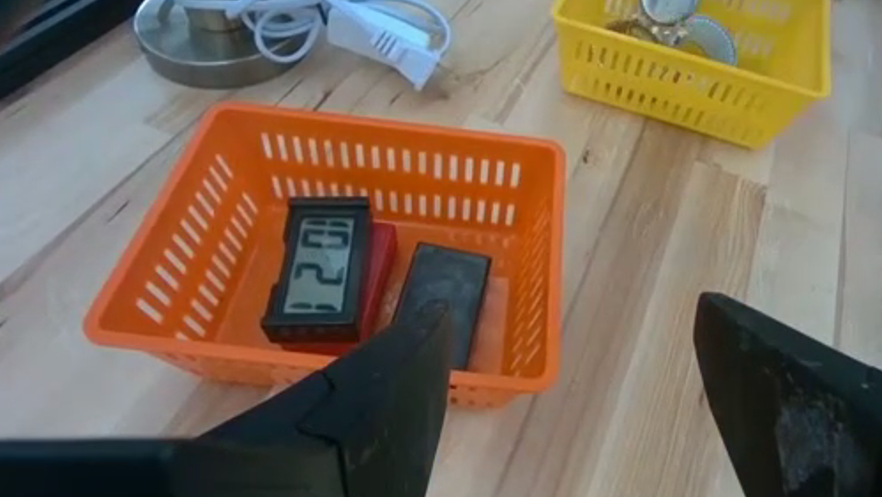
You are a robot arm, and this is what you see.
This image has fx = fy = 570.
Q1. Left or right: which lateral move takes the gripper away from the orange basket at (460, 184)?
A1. right

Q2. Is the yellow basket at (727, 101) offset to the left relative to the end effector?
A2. no

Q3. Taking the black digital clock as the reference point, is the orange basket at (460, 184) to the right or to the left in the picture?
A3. right

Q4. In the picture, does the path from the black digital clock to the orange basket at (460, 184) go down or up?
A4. up

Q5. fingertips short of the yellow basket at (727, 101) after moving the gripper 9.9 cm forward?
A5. yes

